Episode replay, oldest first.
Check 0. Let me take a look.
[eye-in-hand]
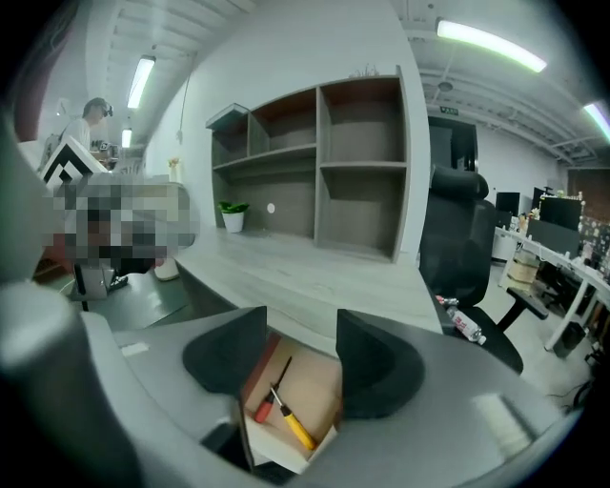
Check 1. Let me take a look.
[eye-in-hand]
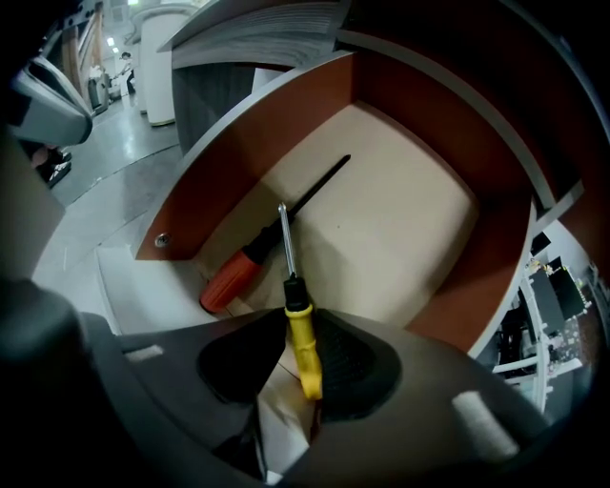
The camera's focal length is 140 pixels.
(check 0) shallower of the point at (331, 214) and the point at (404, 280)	point at (404, 280)
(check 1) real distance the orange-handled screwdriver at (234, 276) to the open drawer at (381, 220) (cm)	11.8
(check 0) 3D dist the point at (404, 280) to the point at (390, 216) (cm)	25.3
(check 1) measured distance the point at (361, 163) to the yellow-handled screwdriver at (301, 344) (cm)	15.6
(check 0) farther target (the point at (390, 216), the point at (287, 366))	point at (390, 216)
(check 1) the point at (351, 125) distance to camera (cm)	11.4
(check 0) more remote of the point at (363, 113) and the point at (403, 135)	point at (363, 113)
